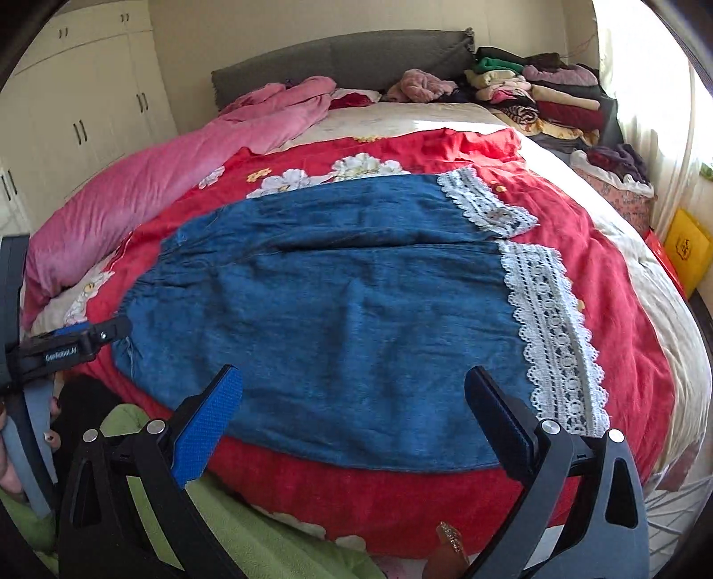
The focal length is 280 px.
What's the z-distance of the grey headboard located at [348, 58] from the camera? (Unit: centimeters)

Roughly 146 cm

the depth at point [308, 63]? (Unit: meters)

Roughly 1.52 m

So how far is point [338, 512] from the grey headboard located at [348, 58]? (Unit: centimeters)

Roughly 230 cm

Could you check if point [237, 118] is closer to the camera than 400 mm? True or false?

False

